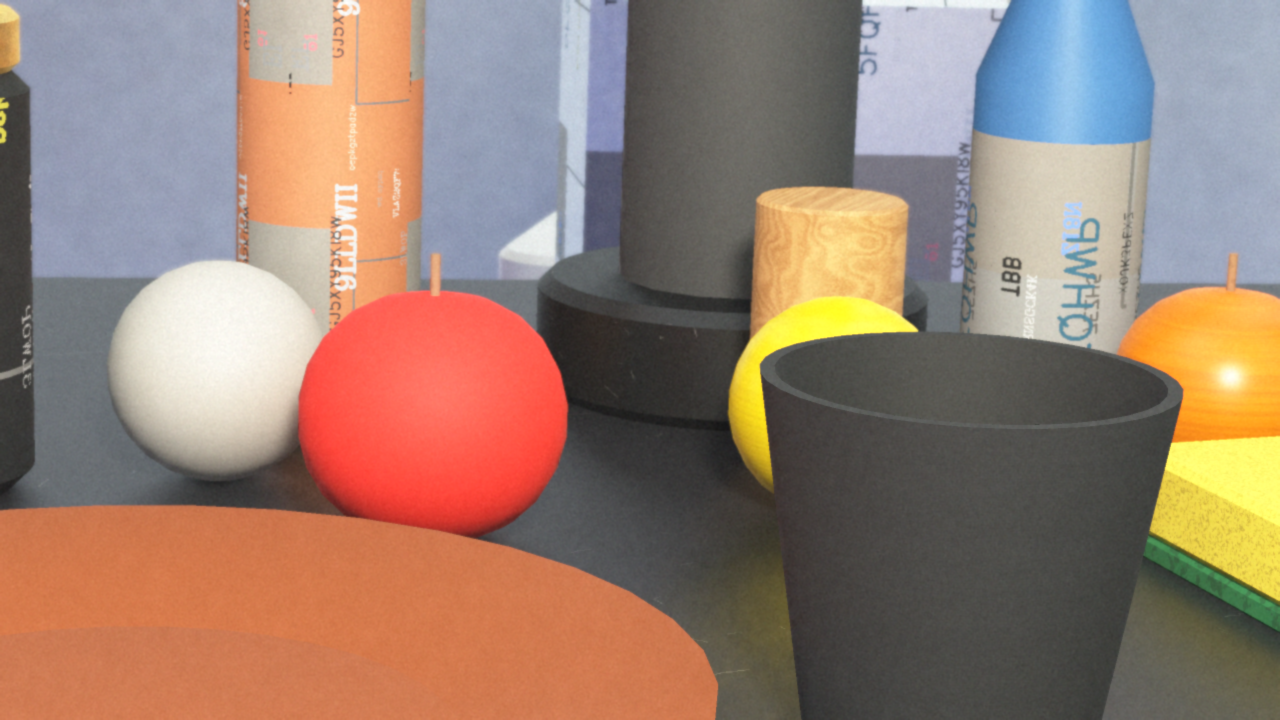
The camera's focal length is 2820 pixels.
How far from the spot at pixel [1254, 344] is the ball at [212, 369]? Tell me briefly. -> Around 11 inches.
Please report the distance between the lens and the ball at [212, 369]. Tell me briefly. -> Depth: 28 inches.
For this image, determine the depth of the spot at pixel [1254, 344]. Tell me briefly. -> It's about 29 inches away.
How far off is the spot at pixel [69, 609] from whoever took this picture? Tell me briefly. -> Looks like 24 inches.
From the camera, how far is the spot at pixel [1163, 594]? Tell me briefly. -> I'd estimate 27 inches.
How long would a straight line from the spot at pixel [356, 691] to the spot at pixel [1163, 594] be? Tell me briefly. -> The distance is about 8 inches.
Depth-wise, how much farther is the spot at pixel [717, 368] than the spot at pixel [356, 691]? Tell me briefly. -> That's about 9 inches.
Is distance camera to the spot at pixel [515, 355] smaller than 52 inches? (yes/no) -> yes
